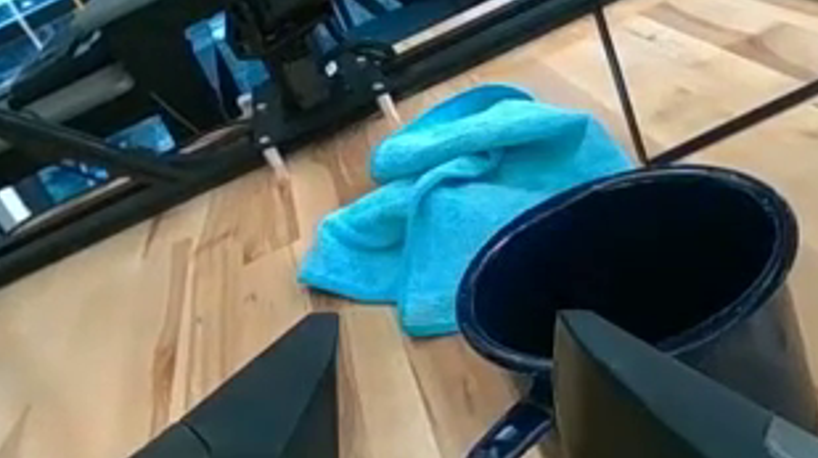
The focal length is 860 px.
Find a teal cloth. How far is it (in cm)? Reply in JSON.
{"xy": [499, 149], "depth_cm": 52.1}
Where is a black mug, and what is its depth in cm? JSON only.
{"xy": [657, 250], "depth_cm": 30.1}
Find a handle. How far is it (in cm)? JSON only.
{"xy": [522, 427], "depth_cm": 24.7}
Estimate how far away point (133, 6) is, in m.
1.052
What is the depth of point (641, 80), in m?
0.592
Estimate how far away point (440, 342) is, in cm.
42.2
